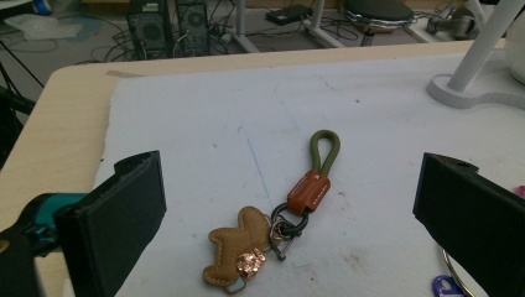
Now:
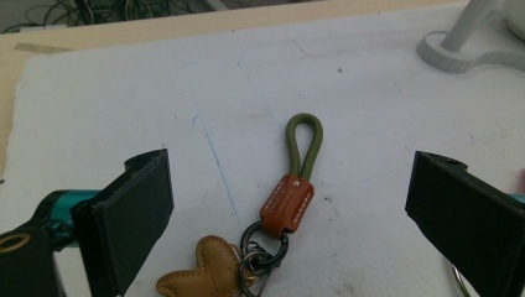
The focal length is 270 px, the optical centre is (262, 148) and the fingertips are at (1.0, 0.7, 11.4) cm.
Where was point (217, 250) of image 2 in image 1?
[254, 217]
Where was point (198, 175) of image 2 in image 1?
[240, 168]
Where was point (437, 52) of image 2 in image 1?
[443, 90]
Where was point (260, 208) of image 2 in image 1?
[287, 194]
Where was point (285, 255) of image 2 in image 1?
[305, 226]
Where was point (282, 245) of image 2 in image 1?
[303, 219]
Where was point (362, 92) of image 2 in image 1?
[375, 118]
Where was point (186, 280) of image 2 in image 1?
[230, 234]
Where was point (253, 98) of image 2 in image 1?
[285, 117]
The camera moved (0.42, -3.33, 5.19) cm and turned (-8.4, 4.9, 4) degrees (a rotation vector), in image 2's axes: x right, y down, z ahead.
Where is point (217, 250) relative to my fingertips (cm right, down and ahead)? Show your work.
Match in image 1: (254, 217)
Lens distortion: small
Corrected for the turn = (254, 217) rotated by (8.4, -4.9, -4) degrees = (235, 178)
Disparity in y = 178 - 250 = -72 px
Pixels from centre = 178 - 148 = 30 px
Depth = (focal length * move down - pixels from centre * move ahead) / disparity = (270 * (-3.33) - 30 * 5.19) / (-72) = (-899.1 - 155.7) / (-72) = -1054.8 / (-72) = 14.6 cm
Right of the camera = (x - centre x) * depth / focal length = (217 - 262) * 14.6 / 270 = -2.4 cm
Down from the camera = (y - centre y) * depth / focal length = (250 - 148) * 14.6 / 270 = 5.5 cm
From the fingertips = (right, down, depth) - fingertips = (-2.4, 5.5, 14.6) - (1.0, 0.7, 11.4) = (-3.4, 4.8, 3.2) cm
Between the fingers? no
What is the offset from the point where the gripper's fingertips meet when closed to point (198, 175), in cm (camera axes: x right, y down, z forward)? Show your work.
Match in image 1: (240, 168)
Lens distortion: small
Corrected for the turn = (240, 168) rotated by (8.4, -4.9, -4) degrees = (217, 131)
Disparity in y = 131 - 175 = -44 px
Pixels from centre = 131 - 148 = -17 px
Depth = (focal length * move down - pixels from centre * move ahead) / disparity = (270 * (-3.33) - (-17) * 5.19) / (-44) = (-899.1 - (-88.23)) / (-44) = -810.87 / (-44) = 18.4 cm
Right of the camera = (x - centre x) * depth / focal length = (198 - 262) * 18.4 / 270 = -4.4 cm
Down from the camera = (y - centre y) * depth / focal length = (175 - 148) * 18.4 / 270 = 1.8 cm
From the fingertips = (right, down, depth) - fingertips = (-4.4, 1.8, 18.4) - (1.0, 0.7, 11.4) = (-5.4, 1.1, 7.0) cm
Between the fingers? no
